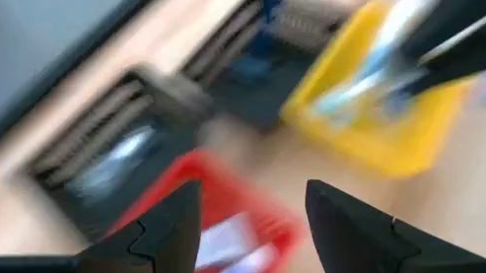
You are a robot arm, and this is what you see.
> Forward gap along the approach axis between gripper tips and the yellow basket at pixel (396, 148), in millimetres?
190 millimetres
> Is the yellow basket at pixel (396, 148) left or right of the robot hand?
Right
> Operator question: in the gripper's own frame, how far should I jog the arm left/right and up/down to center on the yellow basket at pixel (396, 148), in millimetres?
Right by 153 millimetres and down by 55 millimetres
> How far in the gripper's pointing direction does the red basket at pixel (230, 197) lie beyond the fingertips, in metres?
0.136 metres
